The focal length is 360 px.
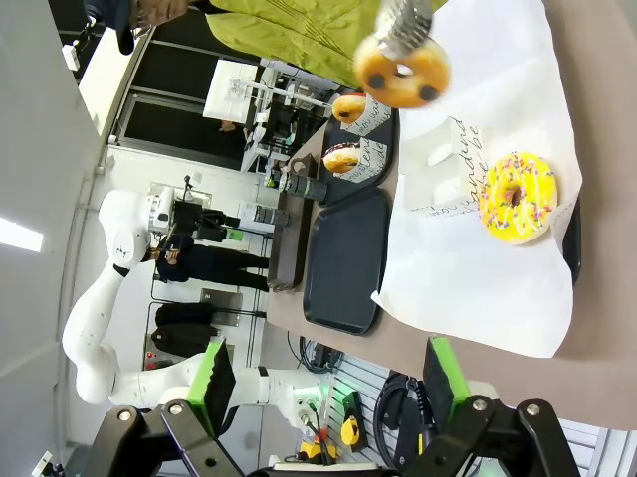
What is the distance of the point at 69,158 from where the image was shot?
8.603ft

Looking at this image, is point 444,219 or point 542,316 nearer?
point 542,316

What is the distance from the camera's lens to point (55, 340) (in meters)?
2.910

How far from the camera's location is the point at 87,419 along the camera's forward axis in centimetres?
329.9

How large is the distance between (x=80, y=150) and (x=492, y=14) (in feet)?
11.548

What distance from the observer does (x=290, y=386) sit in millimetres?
918

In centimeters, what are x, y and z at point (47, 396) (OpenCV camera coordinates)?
(-262.6, 144.7, 268.7)

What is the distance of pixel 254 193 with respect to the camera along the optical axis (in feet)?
13.641

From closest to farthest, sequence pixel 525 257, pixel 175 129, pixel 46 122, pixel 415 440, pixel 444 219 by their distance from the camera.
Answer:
pixel 525 257, pixel 444 219, pixel 415 440, pixel 46 122, pixel 175 129

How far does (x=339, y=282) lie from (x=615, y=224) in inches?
18.99

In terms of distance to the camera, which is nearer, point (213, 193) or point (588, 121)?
point (588, 121)

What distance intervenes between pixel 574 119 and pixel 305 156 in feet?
2.391

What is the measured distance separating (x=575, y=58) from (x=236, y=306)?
3898 millimetres

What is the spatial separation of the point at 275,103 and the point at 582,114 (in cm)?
292.8

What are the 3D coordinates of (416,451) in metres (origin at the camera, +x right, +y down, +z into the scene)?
(0.174, 0.339, 0.529)

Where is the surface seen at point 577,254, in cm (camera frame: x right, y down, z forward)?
(21.4, 0.4, 23.9)

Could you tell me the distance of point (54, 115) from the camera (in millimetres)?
2102

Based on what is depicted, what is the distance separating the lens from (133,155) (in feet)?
12.305

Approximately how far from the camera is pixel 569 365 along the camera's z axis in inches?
9.24

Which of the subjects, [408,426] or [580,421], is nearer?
[580,421]

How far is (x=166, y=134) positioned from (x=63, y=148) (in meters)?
1.631

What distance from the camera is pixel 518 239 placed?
26.9cm

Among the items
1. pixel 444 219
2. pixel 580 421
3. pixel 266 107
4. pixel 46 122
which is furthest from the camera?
pixel 266 107
